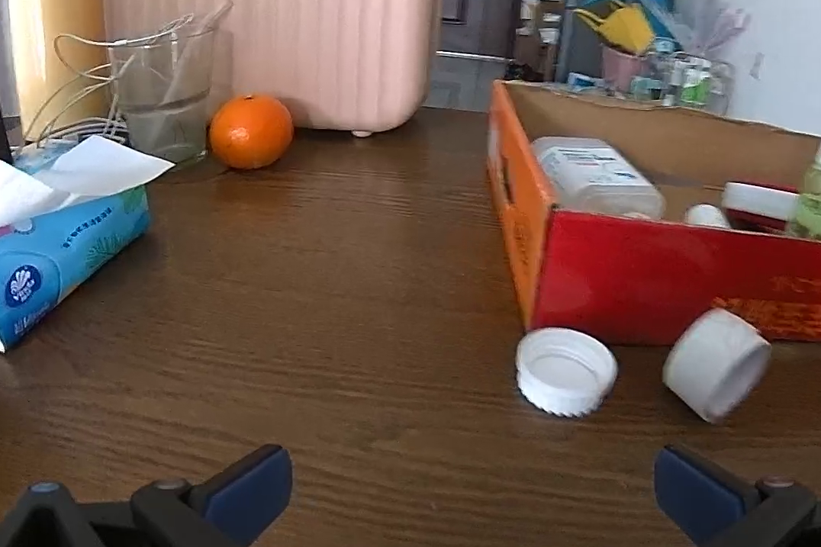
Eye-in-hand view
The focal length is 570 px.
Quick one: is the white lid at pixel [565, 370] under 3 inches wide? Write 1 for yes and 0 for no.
1
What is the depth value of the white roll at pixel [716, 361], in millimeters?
I'd say 220 millimeters.
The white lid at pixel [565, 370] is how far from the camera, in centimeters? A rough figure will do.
It's 24 centimeters away.
